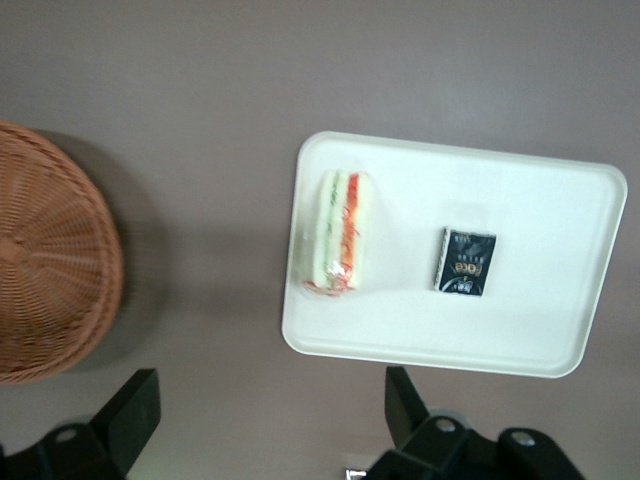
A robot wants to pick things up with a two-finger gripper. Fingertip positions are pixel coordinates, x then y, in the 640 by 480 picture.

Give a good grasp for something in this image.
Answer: [[426, 248], [494, 272]]

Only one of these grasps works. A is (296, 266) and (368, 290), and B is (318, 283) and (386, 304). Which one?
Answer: A

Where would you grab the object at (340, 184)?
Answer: [[300, 247], [374, 259]]

